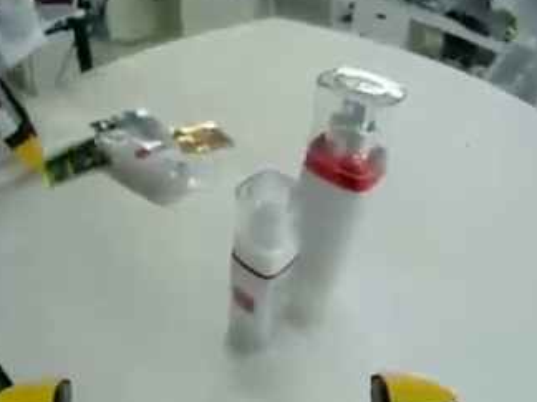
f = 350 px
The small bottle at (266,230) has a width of 3 cm.
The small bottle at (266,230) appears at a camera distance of 16 cm.
